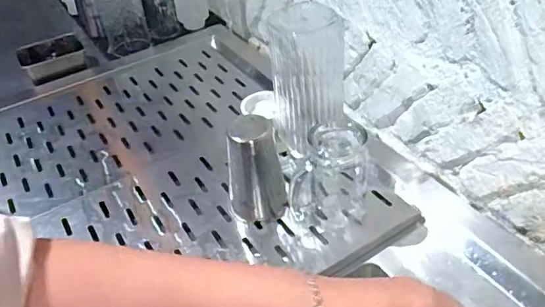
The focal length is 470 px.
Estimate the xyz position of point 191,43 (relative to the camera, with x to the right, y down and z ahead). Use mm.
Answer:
(-187, -254, 1094)

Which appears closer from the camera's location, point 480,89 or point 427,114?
point 480,89

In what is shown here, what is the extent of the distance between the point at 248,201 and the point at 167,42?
0.58 meters

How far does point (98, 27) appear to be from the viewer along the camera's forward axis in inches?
46.86

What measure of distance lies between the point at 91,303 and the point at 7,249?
6.4cm

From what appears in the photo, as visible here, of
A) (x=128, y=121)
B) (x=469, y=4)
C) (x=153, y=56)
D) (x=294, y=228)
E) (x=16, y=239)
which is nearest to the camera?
(x=16, y=239)

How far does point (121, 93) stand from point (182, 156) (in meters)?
0.27

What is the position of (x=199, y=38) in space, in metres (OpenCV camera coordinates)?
(-0.168, -0.265, 1.097)

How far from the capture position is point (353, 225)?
25.19 inches

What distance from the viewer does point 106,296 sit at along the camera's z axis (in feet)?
1.06

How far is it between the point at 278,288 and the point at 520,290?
36.1 centimetres

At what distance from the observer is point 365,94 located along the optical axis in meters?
0.83

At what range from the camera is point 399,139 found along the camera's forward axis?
0.81m

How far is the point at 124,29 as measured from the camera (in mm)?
1104

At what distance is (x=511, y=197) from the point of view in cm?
64.0

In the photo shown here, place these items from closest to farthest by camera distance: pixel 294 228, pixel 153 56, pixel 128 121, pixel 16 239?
pixel 16 239
pixel 294 228
pixel 128 121
pixel 153 56

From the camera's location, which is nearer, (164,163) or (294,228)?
(294,228)

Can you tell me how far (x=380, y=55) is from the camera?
29.89 inches

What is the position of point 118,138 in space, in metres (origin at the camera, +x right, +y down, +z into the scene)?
(-0.273, -0.028, 0.844)

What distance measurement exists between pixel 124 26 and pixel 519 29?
85.5cm

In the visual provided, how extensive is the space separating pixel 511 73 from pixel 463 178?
7.84 inches

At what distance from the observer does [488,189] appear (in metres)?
0.67

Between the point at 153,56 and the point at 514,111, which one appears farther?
the point at 153,56
